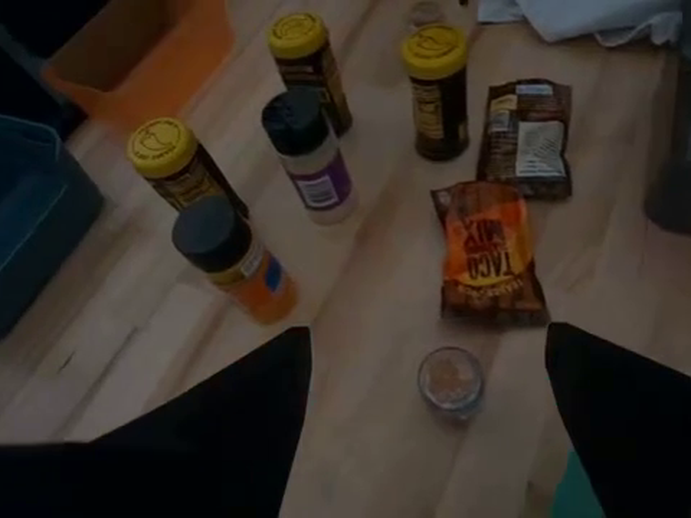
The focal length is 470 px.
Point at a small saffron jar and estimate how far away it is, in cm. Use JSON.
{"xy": [451, 382], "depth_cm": 27.4}
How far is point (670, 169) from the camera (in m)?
0.32
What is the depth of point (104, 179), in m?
0.49
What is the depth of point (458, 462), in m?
0.31
